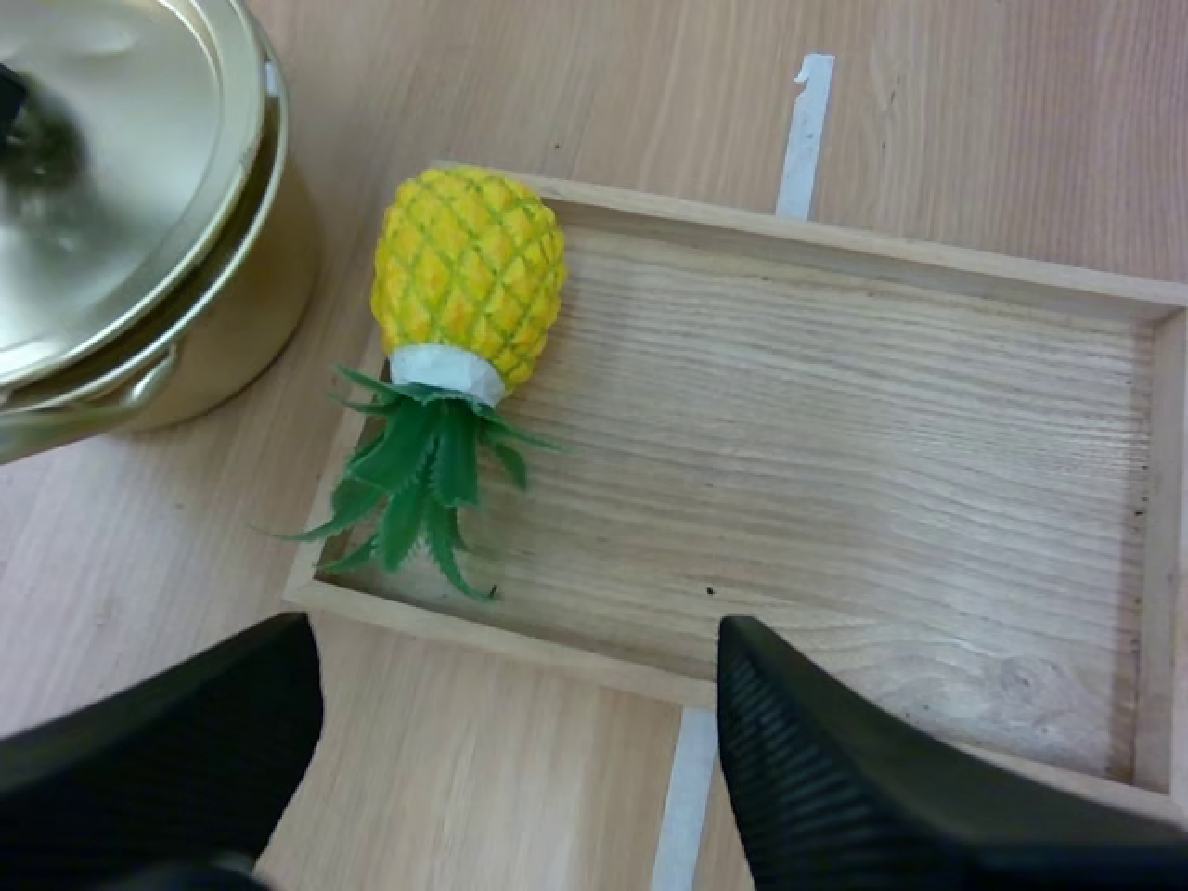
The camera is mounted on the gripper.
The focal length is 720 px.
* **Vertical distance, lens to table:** 238 millimeters
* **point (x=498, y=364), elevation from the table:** 48 millimeters
